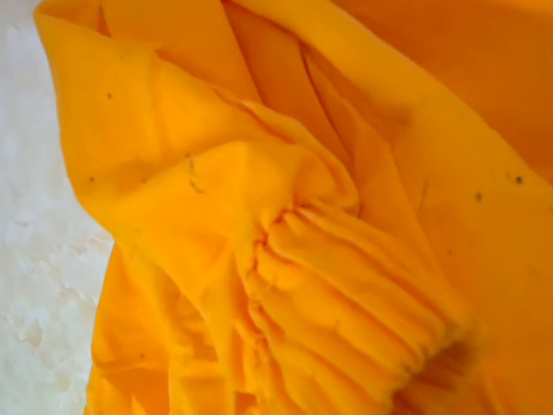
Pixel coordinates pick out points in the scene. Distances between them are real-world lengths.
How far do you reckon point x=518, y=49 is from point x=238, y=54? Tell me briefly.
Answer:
Just about 9.1 cm.
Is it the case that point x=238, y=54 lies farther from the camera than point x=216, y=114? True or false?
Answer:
true
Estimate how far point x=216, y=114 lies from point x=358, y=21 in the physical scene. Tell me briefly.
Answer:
It comes to 7.6 cm.
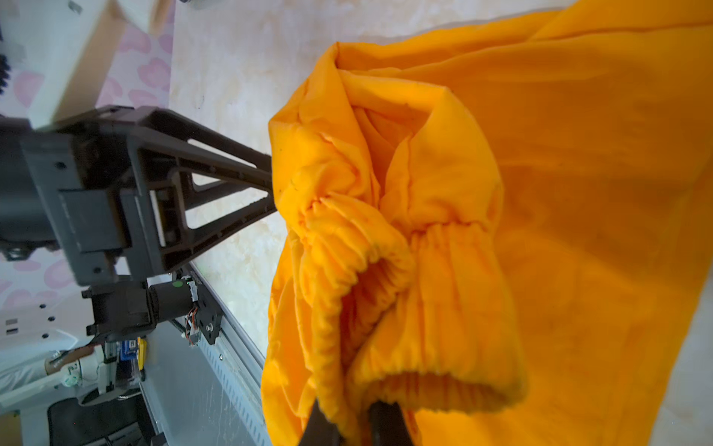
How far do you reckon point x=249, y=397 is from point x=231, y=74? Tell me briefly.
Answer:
Just about 44.4 cm.
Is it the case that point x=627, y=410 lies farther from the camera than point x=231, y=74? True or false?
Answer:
false
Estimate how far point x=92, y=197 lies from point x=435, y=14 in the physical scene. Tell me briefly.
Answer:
It comes to 22.5 cm.
